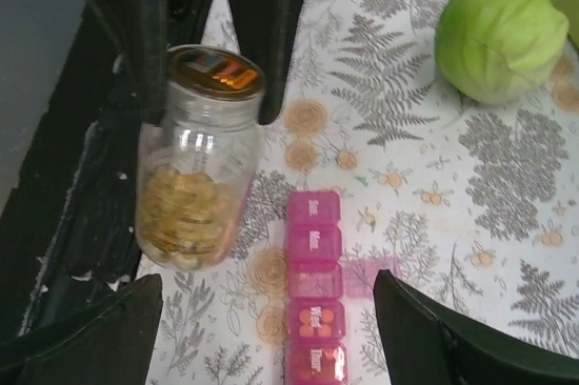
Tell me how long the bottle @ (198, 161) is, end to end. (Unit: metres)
0.093 m
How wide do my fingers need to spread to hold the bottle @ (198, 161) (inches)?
1.9 in
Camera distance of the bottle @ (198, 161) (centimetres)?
15.4 cm
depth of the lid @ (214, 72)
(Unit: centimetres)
14.9 cm
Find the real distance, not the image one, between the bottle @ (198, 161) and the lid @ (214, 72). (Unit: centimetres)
3.3 cm
